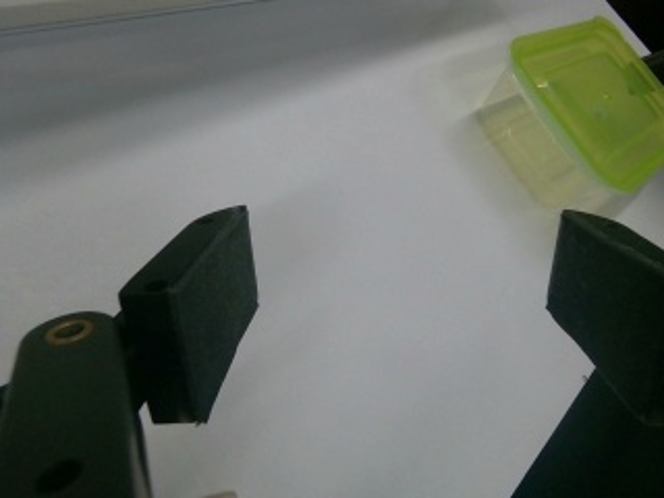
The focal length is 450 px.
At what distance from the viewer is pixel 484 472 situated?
0.185 metres

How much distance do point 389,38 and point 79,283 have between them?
0.230 m

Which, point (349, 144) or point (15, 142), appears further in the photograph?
point (349, 144)

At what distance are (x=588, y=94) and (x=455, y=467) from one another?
223 mm

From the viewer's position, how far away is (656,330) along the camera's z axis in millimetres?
73

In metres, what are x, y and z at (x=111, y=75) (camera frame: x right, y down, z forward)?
(-0.093, -0.074, 0.199)

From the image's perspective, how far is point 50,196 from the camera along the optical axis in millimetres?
170

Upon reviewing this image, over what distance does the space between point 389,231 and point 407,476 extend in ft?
0.357

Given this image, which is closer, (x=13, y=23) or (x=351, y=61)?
(x=13, y=23)

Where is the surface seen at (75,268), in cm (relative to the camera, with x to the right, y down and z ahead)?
(-8.7, 0.7, 16.2)

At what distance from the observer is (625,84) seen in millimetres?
284

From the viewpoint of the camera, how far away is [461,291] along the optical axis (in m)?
0.223

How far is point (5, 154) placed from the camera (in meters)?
0.170

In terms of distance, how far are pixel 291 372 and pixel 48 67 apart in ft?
0.510

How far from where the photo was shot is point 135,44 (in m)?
0.211

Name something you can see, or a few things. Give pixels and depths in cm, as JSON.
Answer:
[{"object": "container", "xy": [598, 108], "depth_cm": 25.4}]

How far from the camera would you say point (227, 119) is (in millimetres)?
213
